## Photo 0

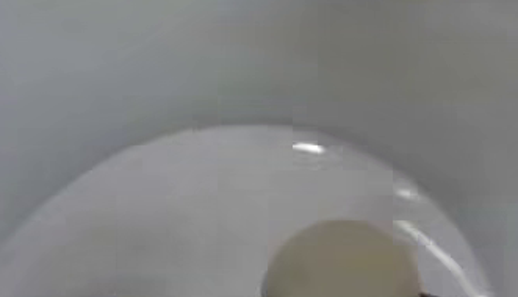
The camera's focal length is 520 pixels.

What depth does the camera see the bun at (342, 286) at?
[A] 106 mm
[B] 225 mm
B

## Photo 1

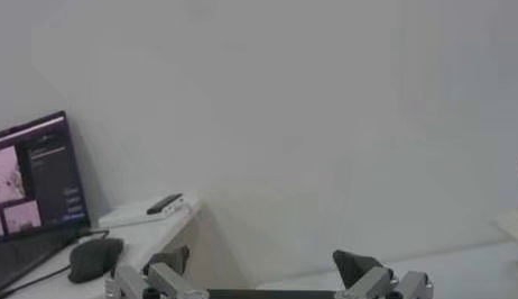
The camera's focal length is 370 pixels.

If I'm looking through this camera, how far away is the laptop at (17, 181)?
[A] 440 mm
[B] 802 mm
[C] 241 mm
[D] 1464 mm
B

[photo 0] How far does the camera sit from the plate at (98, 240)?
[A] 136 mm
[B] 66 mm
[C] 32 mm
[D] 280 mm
D

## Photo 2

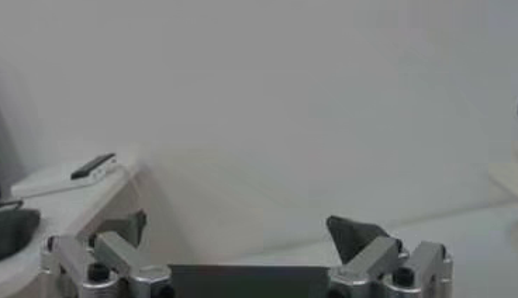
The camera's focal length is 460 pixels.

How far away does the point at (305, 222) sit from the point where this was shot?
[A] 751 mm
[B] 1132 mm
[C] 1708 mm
A

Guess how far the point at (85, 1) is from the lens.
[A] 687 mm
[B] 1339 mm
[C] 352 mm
A

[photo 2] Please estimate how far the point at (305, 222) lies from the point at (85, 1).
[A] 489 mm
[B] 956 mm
A

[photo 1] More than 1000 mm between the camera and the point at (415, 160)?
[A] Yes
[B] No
B

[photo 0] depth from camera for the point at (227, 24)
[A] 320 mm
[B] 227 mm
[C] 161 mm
A

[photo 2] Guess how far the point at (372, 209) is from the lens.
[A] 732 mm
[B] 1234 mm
A

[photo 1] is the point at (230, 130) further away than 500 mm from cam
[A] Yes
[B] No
A

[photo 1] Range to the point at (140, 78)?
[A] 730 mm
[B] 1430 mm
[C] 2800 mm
A

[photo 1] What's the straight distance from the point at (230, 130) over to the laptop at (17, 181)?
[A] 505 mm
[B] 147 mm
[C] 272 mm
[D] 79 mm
A

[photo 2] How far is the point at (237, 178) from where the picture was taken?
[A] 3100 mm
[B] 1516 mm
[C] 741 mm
C

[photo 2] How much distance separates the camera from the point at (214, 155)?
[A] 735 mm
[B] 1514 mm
A

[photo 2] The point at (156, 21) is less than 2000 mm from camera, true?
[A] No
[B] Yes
B

